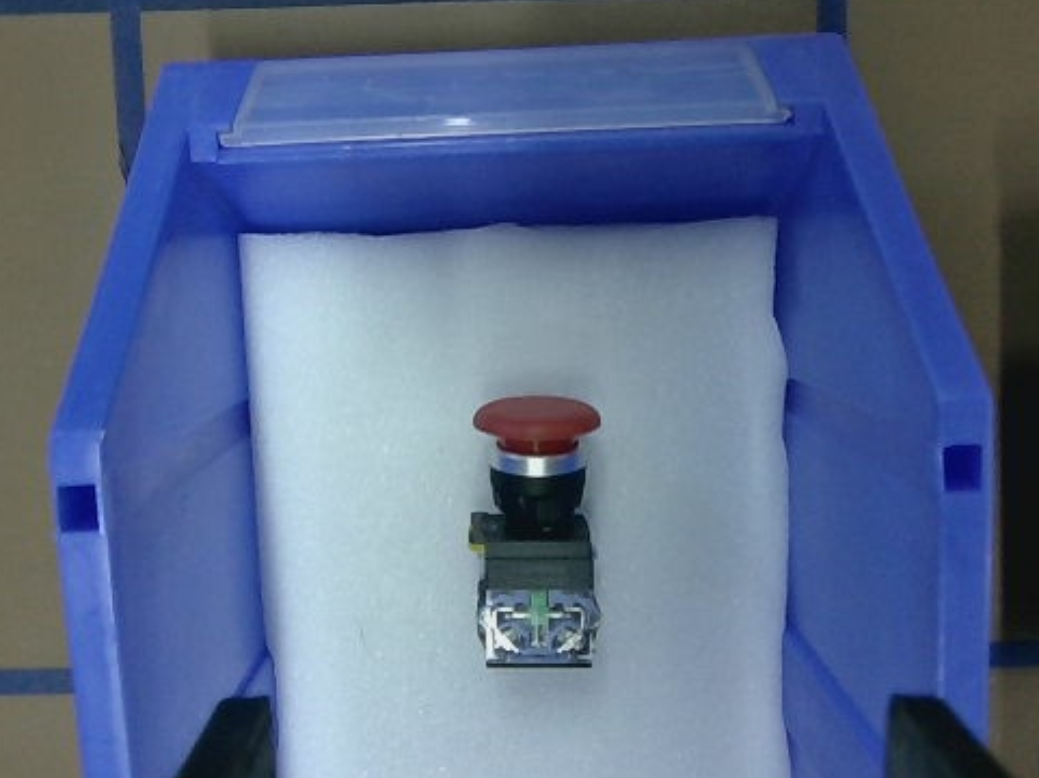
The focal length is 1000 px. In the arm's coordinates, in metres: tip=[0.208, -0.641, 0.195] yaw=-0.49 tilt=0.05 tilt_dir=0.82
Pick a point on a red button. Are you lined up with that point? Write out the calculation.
Red button: at (532, 426)
Going straight down, the gripper lands at: (551, 520)
Offset right in the picture ≈ -0.005 m
Offset up in the picture ≈ 0.029 m
Picture right, in the arm's axes = (cos(yaw), sin(yaw)) = (cos(-0.49), sin(-0.49)) = (0.882, -0.471)
Picture up, in the arm's axes = (-sin(yaw), cos(yaw)) = (0.471, 0.882)
Move = offset right × picture right + offset up × picture up = -0.005 × (0.882, -0.471) + 0.029 × (0.471, 0.882) = (0.009, 0.028) m
New position = tip + move = (0.208, -0.641) + (0.009, 0.028) = (0.217, -0.613) m
Length of the move = √(0.009² + 0.028²) = 0.029 m
Lined up (within 0.02 m)? 0.029 ≥ 0.02, so no
